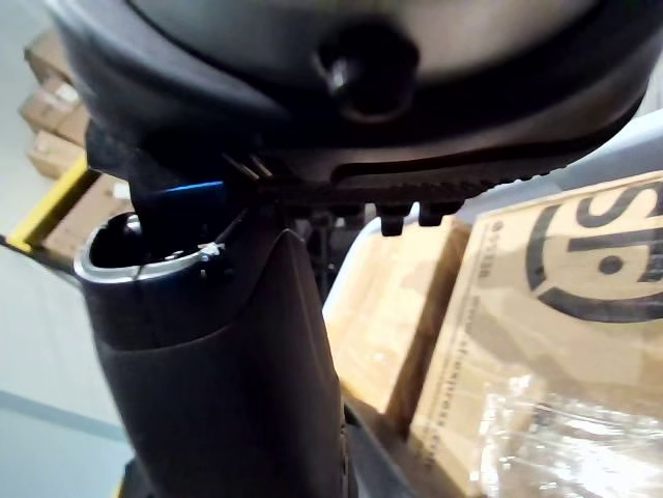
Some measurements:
Which object has the greater depth, the spot at pixel (489, 333) or the spot at pixel (322, 350)? Tell me briefly.
The spot at pixel (489, 333), I'd say.

From this vantage point, how far off is the spot at pixel (596, 201)? Tell me briefly.
Somewhere near 0.169 m.

Please report the distance between the lens and the spot at pixel (91, 141). Tell me briefly.
Depth: 0.063 m.

